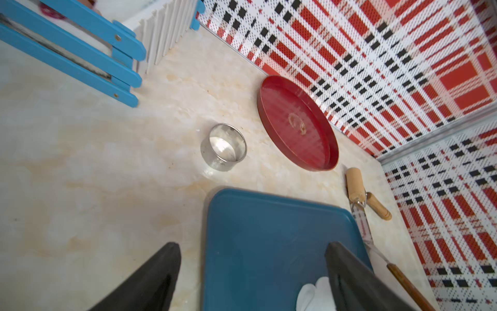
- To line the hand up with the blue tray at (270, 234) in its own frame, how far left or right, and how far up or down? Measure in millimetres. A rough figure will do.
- 30 millimetres right / 146 millimetres down
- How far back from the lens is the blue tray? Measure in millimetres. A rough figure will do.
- 278 millimetres
